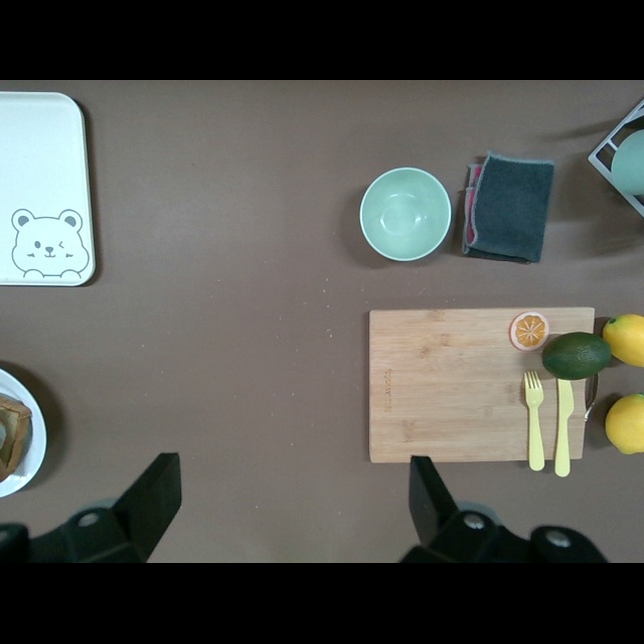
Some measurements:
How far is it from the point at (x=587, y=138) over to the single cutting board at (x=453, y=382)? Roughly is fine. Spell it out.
Thirty-nine centimetres.

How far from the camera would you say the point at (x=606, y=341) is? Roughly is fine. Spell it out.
Fifty-six centimetres.

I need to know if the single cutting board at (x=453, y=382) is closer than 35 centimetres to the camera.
No.

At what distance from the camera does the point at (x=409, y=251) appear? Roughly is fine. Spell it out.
Fifty-four centimetres.

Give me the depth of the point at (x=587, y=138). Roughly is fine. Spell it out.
Fifty-four centimetres.

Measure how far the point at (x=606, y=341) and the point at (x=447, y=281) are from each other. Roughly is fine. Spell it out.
Twenty-five centimetres.

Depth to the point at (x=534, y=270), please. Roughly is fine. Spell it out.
Fifty-seven centimetres.

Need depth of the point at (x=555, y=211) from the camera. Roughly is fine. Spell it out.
Fifty-six centimetres.

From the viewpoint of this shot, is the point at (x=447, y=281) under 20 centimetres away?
No.

